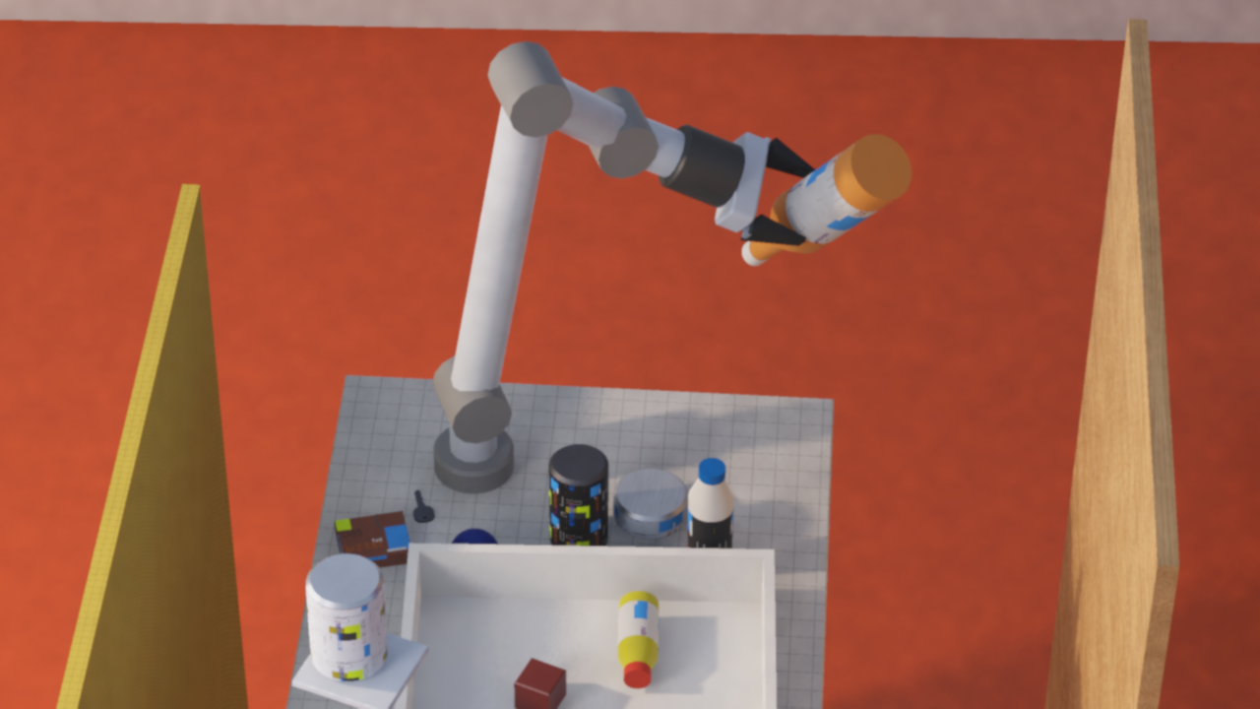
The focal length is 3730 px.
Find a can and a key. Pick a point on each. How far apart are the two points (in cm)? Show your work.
Can: pixel (579, 496), depth ≈ 411.0 cm
Key: pixel (422, 510), depth ≈ 423.1 cm
Difference across the image ≈ 18.0 cm
Depth difference = 423.1 - 411.0 = 12.1 cm
Distance = √(difference across the image² + depth difference²) = √(18.0² + 12.1²) = 21.7 cm
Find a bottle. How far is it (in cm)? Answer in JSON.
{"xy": [711, 508], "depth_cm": 408.9}
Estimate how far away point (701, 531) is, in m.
4.114
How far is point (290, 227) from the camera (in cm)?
604.9
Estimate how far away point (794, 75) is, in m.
6.351
